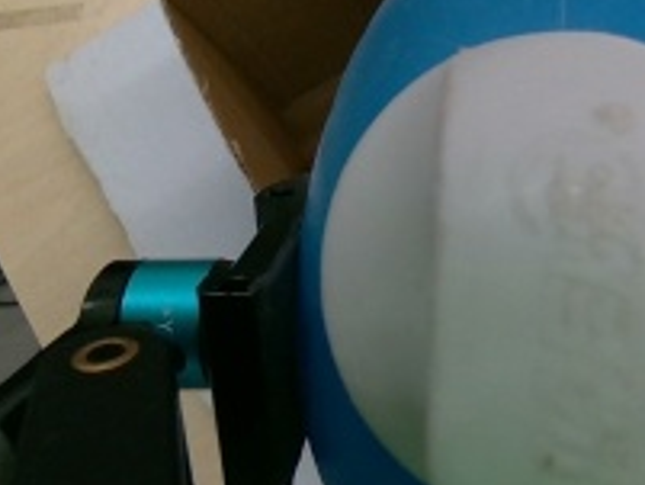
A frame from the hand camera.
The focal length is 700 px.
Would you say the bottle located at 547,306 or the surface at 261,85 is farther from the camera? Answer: surface at 261,85
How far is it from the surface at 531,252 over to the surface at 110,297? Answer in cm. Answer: 5.4
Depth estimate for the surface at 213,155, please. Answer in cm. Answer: 46.5
